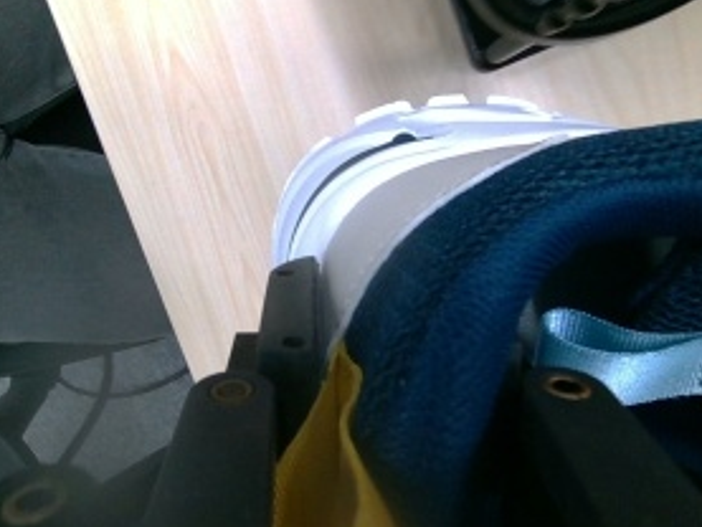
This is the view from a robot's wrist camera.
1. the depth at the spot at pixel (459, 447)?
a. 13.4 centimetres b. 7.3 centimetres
b. 7.3 centimetres
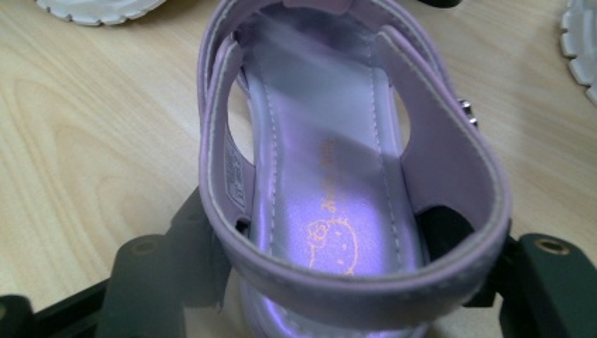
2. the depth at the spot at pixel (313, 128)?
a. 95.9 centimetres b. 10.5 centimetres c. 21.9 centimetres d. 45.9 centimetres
b. 10.5 centimetres
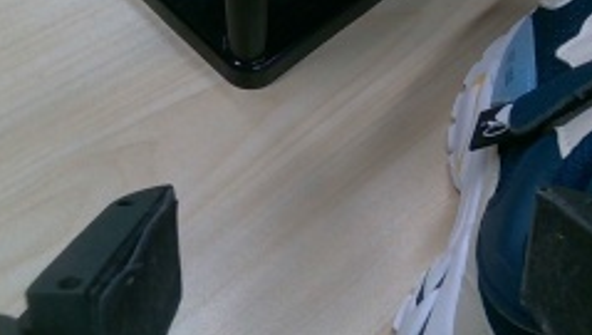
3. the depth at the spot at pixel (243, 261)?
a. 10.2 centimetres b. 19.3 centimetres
b. 19.3 centimetres
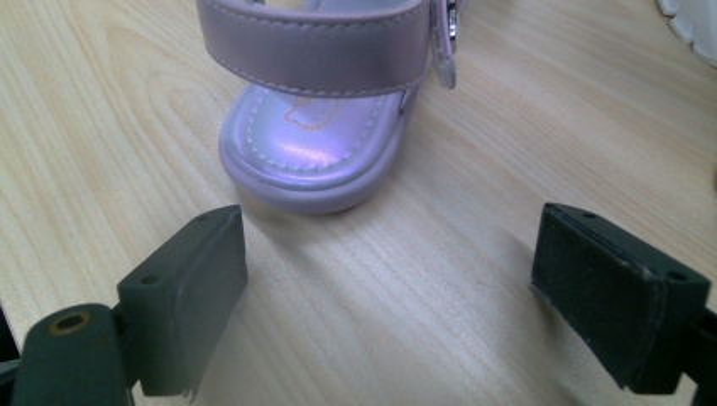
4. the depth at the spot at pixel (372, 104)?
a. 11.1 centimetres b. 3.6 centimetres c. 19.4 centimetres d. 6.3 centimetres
a. 11.1 centimetres
